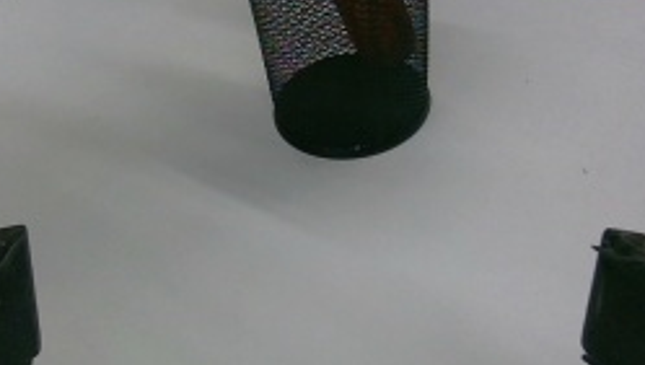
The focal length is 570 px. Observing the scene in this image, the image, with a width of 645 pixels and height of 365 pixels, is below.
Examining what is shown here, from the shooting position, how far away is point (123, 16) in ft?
1.39

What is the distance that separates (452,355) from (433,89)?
15.5cm

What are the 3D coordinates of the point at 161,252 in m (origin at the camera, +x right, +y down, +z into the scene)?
(-0.075, 0.032, 0.254)

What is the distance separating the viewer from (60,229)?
27.2 centimetres

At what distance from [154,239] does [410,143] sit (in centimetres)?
13.3

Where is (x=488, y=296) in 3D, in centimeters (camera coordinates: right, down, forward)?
(6.2, 4.4, 22.0)

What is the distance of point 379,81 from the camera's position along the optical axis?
26.0 cm

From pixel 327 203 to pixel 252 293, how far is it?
57 mm

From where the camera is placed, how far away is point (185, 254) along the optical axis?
251 millimetres

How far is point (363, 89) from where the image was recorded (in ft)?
0.85

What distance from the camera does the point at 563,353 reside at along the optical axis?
0.20m

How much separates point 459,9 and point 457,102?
92 mm

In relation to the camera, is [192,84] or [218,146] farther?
[192,84]

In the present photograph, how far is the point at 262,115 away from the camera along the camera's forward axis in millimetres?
316

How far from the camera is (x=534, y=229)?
0.24 m

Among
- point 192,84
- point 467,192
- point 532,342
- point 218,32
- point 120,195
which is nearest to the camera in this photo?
point 532,342

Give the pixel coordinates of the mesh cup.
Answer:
(348,34)

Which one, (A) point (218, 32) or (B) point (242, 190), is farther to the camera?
(A) point (218, 32)
